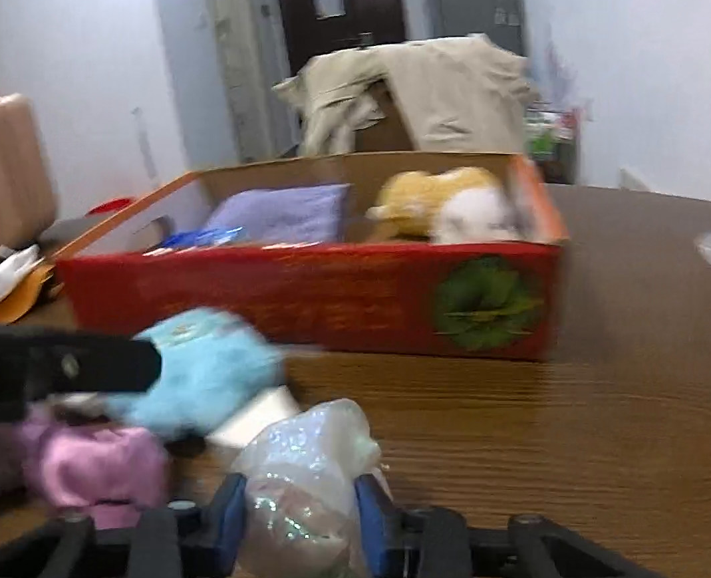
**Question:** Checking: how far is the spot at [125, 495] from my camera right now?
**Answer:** around 6.0 inches

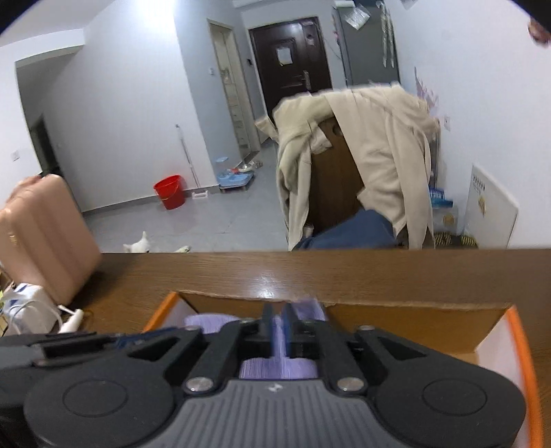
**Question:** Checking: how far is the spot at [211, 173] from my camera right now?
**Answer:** around 98.9 inches

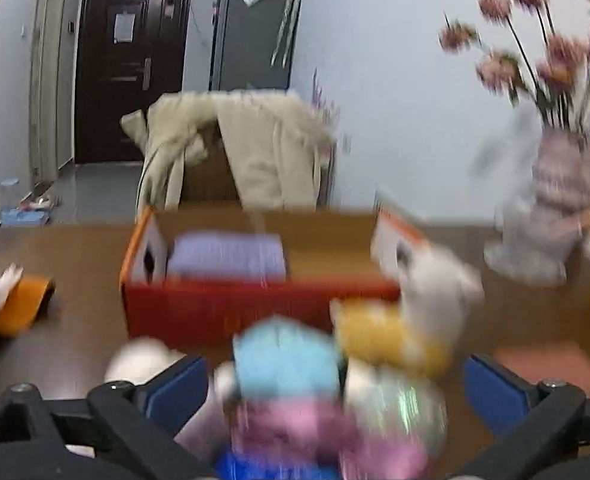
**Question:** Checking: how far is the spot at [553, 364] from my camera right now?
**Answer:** around 15.6 inches

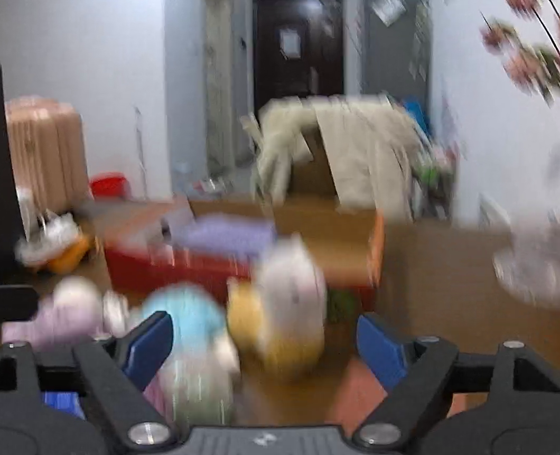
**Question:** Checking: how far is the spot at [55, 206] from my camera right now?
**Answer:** around 27.6 inches

